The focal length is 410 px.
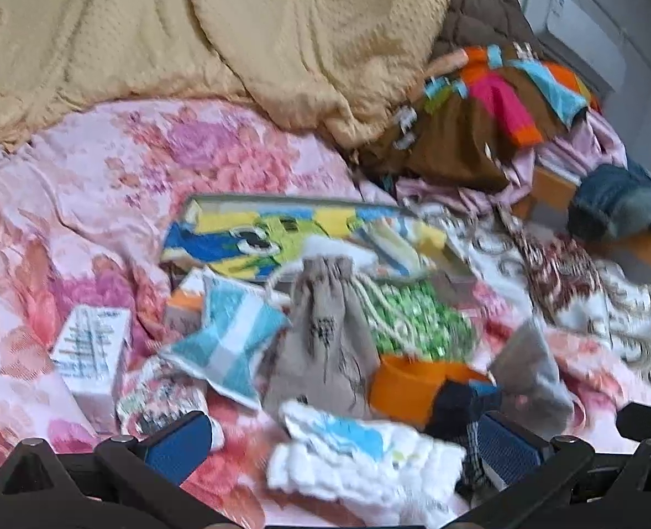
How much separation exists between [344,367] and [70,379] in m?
0.201

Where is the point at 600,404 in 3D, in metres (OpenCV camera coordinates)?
(0.273, 0.132, 0.327)

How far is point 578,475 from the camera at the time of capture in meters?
0.068

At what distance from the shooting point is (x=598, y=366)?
1.196ft

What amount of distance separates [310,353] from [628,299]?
44.1cm

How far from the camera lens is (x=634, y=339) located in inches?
16.11

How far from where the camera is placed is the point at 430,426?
28.6cm

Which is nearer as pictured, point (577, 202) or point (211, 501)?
point (211, 501)

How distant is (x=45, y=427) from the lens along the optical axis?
17.1 cm

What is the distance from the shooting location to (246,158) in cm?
72.4

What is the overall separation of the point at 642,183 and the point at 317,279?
60.2 cm

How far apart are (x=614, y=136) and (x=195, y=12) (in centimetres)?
101.3

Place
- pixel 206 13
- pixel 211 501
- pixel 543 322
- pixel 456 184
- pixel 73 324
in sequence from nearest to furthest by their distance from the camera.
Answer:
pixel 211 501 → pixel 73 324 → pixel 543 322 → pixel 456 184 → pixel 206 13

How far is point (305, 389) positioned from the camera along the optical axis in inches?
11.22

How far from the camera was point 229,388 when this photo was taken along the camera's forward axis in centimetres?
24.6

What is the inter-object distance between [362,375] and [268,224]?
0.340 m

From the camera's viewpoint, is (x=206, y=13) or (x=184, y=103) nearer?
(x=184, y=103)

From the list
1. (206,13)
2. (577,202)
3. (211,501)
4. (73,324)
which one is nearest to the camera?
(211,501)

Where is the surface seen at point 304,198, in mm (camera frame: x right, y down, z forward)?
(-33, -104, 646)

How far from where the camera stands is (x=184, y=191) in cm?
63.0

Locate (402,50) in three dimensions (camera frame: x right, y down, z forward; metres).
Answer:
(0.164, -0.489, 0.834)

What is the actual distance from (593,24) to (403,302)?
198.5 centimetres

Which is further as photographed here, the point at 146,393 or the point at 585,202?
the point at 585,202
